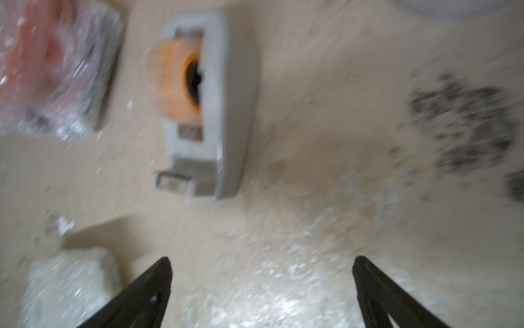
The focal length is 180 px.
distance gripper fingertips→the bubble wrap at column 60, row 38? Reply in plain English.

From the fingertips, the distance to the bubble wrap at column 60, row 38 comes to 0.253 m.

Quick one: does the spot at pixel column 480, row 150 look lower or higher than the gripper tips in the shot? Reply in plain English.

The spot at pixel column 480, row 150 is higher in the shot.

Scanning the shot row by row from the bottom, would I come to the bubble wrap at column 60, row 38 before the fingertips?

No.

